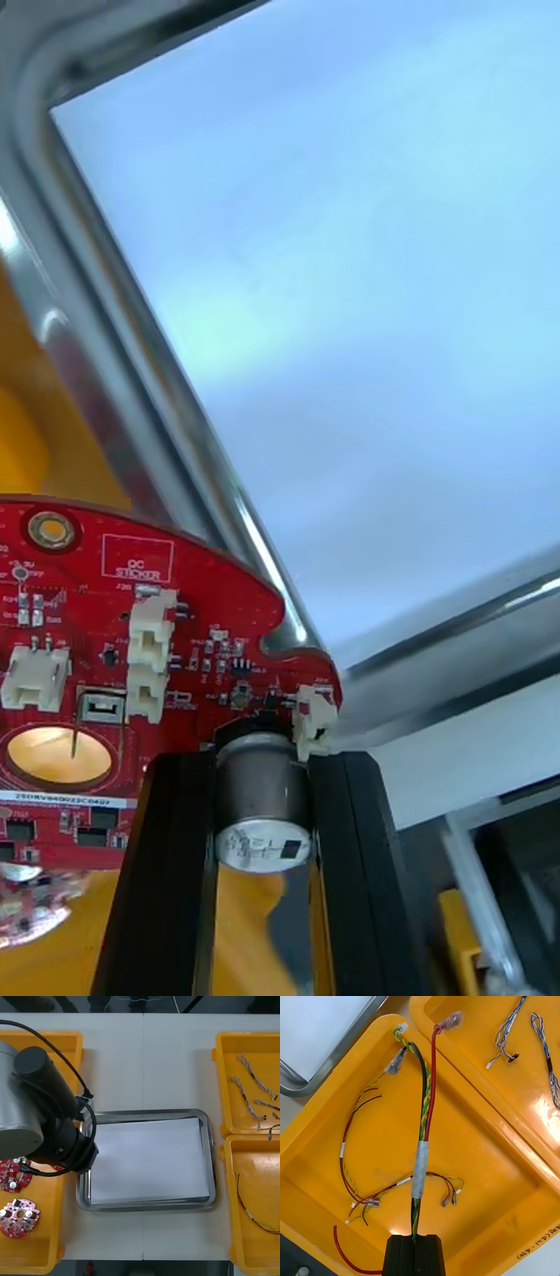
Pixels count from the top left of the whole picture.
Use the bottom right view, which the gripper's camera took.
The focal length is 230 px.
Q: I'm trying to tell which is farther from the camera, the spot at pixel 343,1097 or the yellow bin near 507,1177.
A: the yellow bin near 507,1177
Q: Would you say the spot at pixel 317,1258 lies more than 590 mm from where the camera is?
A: no
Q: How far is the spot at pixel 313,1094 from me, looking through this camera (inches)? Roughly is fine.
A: Looks like 12 in.
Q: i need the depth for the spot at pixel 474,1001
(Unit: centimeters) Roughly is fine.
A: Depth: 28 cm.
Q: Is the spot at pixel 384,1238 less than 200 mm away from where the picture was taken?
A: no
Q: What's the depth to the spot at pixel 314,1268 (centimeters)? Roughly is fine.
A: Roughly 135 cm.
